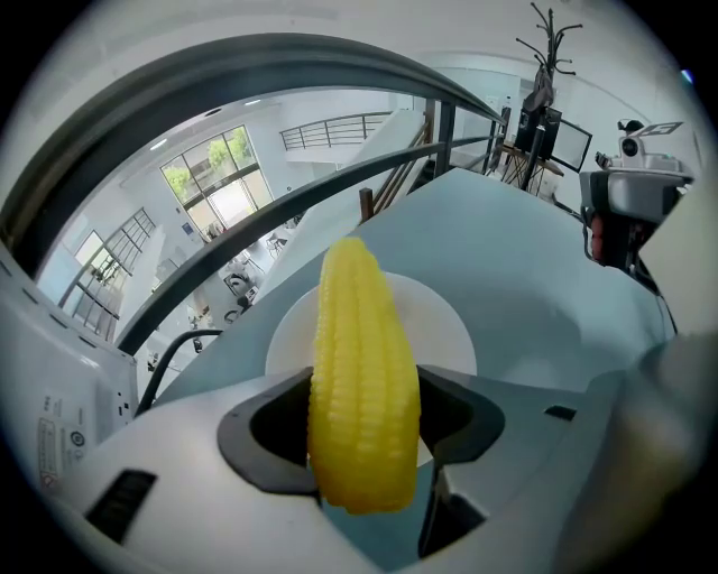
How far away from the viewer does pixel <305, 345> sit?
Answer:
0.145 metres
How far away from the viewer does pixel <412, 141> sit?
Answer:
2.414 metres
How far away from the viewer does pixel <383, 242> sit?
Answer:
0.227 metres
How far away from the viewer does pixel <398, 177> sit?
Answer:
2.703 metres
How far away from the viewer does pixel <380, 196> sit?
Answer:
2.664 metres
